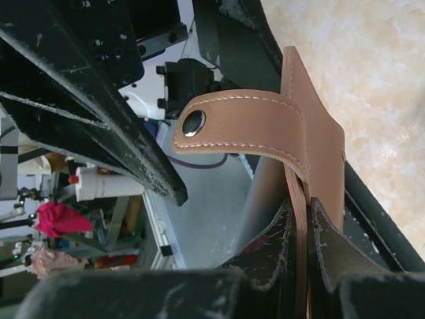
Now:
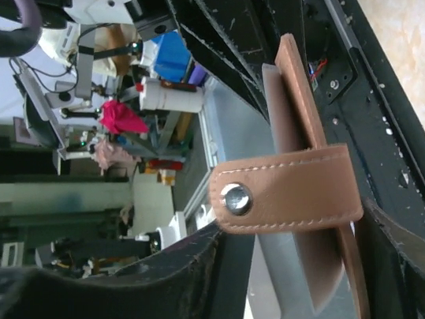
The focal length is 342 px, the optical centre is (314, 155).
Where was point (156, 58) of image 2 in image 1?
hidden
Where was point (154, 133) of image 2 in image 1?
[101, 229]
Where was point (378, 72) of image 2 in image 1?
hidden
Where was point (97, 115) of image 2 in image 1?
[31, 221]
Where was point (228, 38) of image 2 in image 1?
moved
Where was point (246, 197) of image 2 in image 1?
moved
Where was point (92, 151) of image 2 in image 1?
[28, 262]
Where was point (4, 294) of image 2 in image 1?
on the gripper
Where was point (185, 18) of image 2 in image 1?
moved
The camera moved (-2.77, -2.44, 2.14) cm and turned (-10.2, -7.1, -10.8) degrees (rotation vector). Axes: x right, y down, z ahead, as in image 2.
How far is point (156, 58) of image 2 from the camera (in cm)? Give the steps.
In image 1: hidden, so can't triangulate
Estimated depth ≈ 99.7 cm
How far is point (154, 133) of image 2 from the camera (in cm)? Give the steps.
In image 1: (101, 229)
Lens distortion: small
With the camera's turn undone = (101, 229) rotated by (10.2, 7.1, 10.8) degrees = (154, 131)
Shift in y = 131 − 133 = -2 px, too small to triangulate
Estimated depth ≈ 358.8 cm
